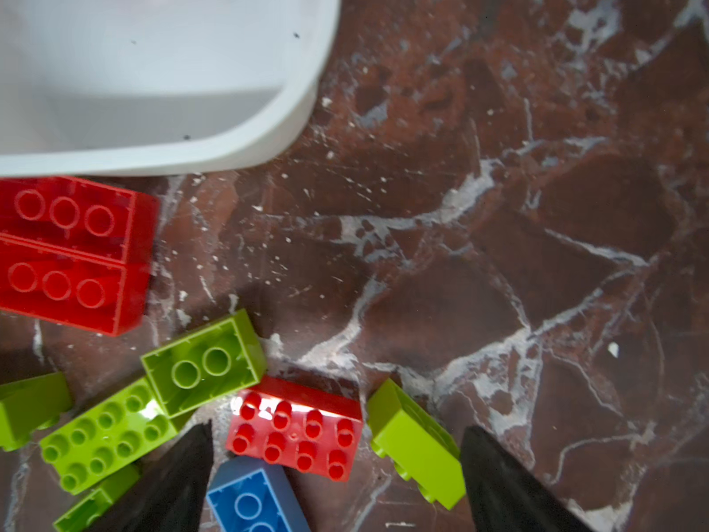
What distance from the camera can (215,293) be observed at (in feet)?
0.513

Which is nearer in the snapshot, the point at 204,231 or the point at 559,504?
the point at 559,504

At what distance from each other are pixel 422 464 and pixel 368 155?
0.142 metres

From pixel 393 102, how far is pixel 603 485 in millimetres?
231

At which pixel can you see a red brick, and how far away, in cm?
(296, 426), 14.7 cm

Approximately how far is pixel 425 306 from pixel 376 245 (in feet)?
0.135

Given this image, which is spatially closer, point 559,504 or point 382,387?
point 559,504

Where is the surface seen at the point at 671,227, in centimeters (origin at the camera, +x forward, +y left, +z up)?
(17.1, -16.7, 1.9)

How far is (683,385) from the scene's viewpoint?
17.9 centimetres

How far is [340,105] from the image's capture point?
0.153 meters

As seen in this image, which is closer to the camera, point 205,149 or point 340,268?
point 205,149

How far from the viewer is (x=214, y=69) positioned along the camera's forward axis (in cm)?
14.5

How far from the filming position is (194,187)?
15.1 cm

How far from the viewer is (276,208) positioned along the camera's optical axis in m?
0.155

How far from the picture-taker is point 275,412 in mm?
141

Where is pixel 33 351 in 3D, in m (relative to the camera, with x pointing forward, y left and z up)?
(0.152, 0.178, -0.044)

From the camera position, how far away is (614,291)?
6.78 inches

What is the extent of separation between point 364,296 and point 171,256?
10.5 centimetres
